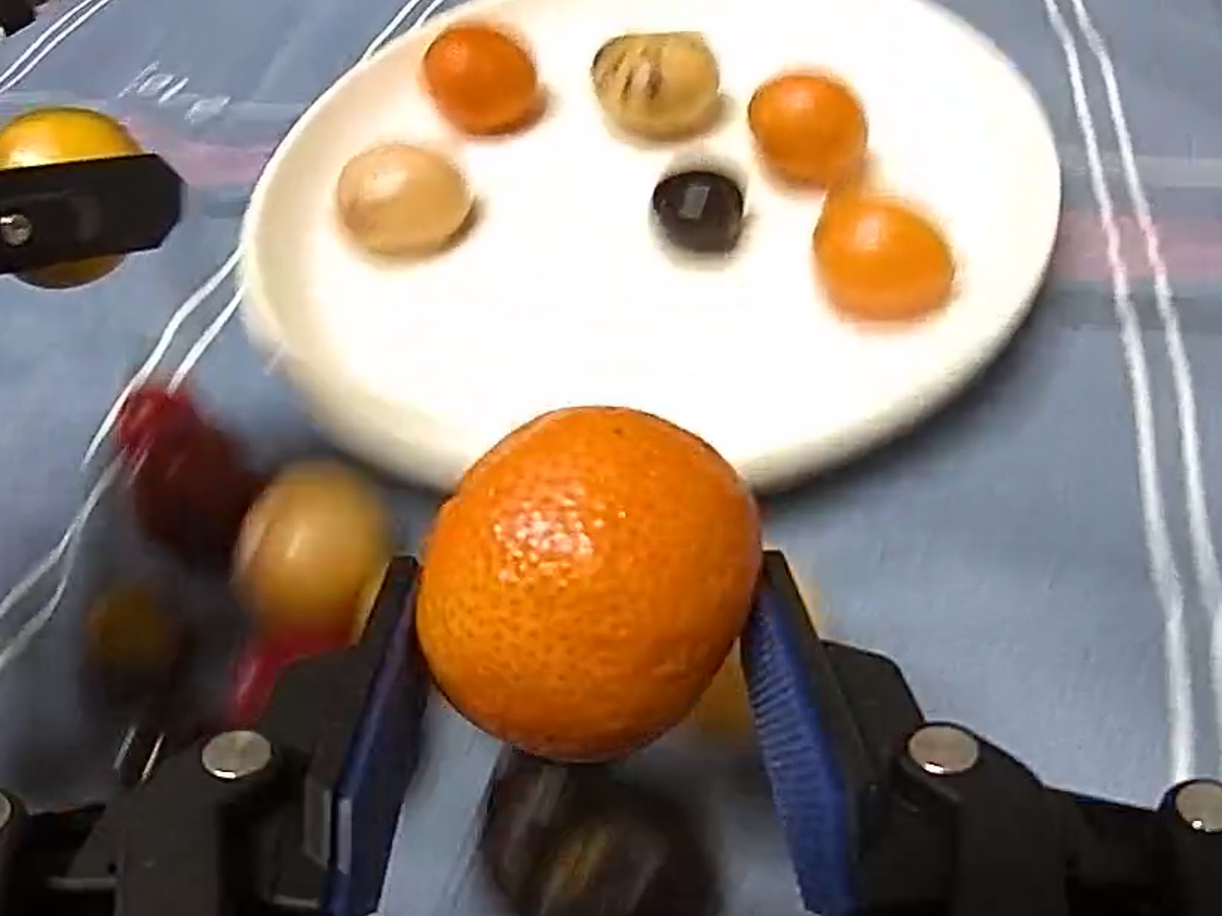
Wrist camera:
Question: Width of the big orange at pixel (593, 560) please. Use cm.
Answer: Approximately 3.8cm.

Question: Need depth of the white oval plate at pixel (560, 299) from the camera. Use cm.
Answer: Approximately 27.4cm.

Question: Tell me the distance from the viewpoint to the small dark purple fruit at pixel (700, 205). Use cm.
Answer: Approximately 26.2cm.

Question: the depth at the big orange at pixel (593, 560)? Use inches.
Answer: Approximately 3.9in.

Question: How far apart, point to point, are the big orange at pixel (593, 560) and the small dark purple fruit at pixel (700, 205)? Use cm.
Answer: Approximately 17.7cm.

